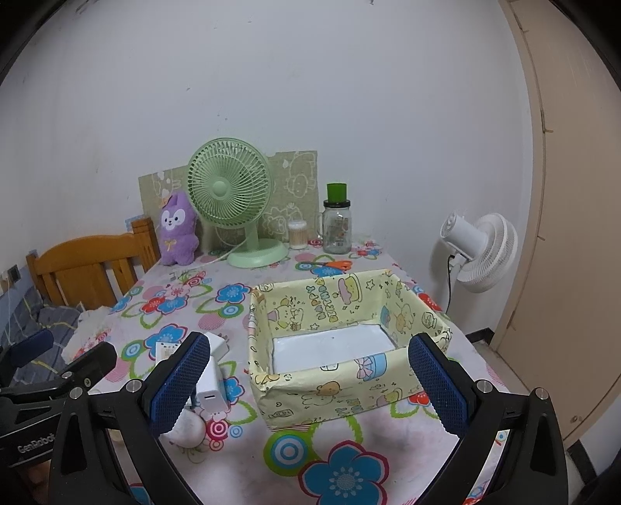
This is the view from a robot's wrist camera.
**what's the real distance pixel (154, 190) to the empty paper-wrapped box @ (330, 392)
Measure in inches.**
30.8

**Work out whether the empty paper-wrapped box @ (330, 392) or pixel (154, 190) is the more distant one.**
pixel (154, 190)

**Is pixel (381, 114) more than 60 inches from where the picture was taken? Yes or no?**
no

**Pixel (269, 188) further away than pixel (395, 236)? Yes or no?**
no

